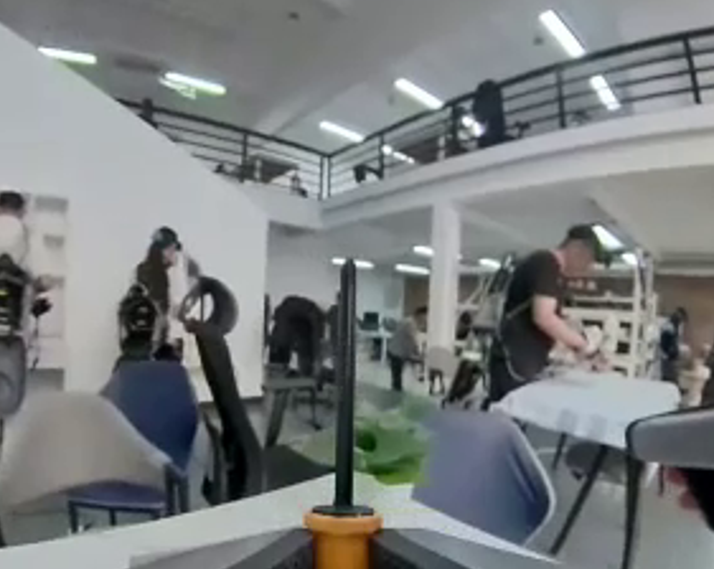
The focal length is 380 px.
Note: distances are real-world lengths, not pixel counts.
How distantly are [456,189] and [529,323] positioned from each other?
286.8 cm

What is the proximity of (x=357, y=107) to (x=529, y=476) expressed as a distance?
7655 millimetres

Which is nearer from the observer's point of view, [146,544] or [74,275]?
[146,544]

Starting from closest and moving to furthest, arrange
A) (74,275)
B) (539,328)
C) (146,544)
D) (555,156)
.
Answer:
(146,544) → (539,328) → (74,275) → (555,156)

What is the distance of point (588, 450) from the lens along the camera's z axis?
5.142ft

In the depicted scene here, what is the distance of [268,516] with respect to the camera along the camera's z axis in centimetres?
49.4

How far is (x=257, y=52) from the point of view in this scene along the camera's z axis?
608.3 centimetres

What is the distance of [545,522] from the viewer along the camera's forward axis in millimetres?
737

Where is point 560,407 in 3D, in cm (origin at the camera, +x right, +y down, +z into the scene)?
(78.7, 45.2, 133.5)

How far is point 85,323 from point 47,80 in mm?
2108

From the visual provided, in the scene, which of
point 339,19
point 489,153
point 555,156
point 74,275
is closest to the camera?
point 74,275

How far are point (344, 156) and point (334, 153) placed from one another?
6.95 inches

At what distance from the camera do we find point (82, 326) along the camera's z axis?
8.441ft

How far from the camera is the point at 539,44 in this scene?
5.241m

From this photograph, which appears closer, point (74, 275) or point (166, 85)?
point (74, 275)

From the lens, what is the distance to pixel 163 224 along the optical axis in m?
3.173

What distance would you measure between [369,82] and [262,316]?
5041mm

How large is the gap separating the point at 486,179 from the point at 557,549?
11.790ft

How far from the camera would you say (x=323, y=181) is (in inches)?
243.41

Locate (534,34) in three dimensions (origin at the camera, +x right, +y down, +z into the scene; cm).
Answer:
(260.7, -373.7, 504.4)

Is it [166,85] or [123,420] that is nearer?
[123,420]

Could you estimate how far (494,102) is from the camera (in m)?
4.263

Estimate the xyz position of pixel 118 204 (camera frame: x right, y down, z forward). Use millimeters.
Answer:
(-1976, -723, 2892)
